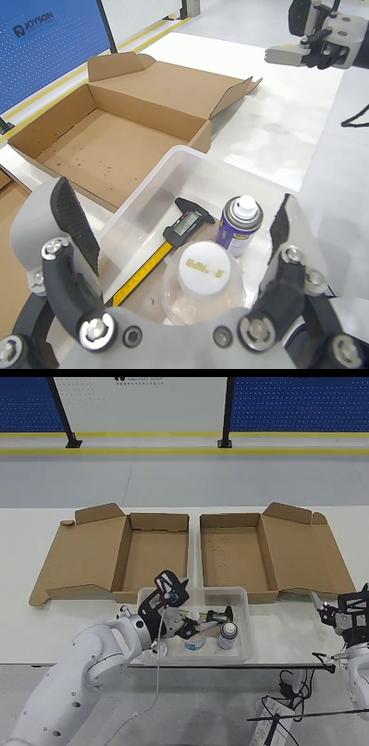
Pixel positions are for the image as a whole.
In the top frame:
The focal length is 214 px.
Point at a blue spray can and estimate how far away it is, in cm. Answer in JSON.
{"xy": [240, 226], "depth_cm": 22.1}
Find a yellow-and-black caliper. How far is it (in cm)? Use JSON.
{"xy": [180, 229], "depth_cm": 31.0}
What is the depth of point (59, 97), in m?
2.090
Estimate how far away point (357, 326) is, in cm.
54.5
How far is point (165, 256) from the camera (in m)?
0.303
